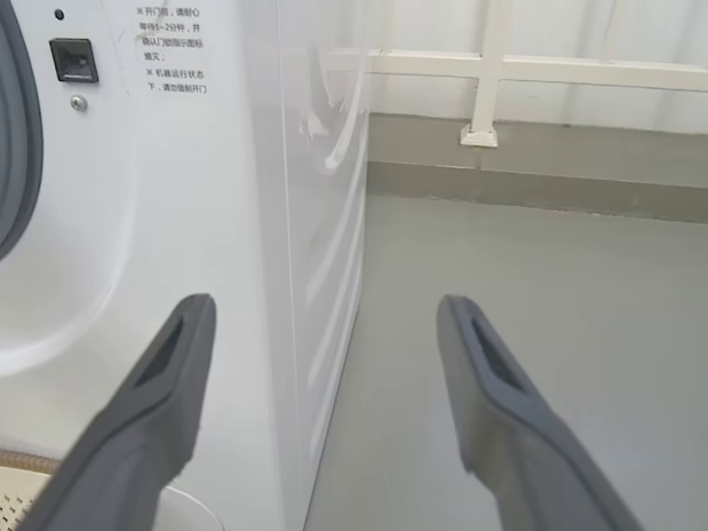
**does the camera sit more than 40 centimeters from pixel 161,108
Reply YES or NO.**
NO

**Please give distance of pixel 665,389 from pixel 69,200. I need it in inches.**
about 25.5 inches

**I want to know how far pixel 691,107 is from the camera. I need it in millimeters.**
about 997 millimeters

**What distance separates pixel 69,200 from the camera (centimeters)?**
about 30.0 centimeters

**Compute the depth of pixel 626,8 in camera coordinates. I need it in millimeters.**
about 879 millimeters

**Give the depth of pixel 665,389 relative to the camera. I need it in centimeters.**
about 66.6 centimeters

